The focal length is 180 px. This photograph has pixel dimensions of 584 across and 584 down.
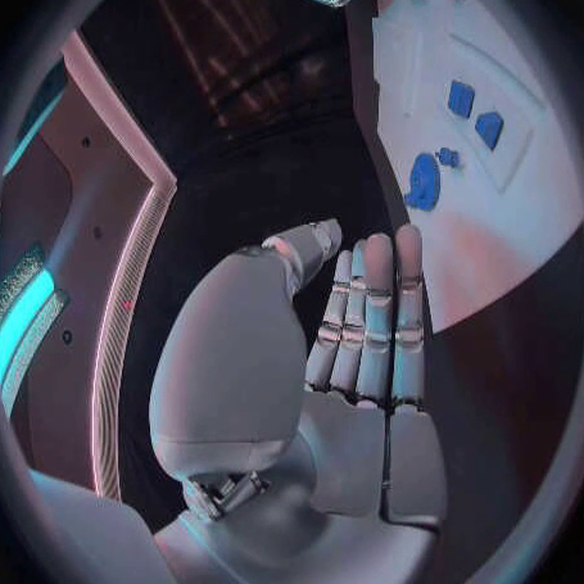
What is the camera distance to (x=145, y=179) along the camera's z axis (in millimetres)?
1160

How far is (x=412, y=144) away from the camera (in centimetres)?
18.6

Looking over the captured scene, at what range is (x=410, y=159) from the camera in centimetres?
20.7

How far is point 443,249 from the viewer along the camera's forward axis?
163mm

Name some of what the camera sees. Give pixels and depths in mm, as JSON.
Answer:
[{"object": "disc", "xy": [424, 181], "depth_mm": 163}]

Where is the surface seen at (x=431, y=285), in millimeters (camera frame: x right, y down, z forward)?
(198, -7, 199)

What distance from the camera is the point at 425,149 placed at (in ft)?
0.52

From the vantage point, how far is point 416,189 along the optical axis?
7.10 inches

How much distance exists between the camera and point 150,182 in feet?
4.00

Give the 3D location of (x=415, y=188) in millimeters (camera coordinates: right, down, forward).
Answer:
(165, -111, 182)

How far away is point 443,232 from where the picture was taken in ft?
0.52
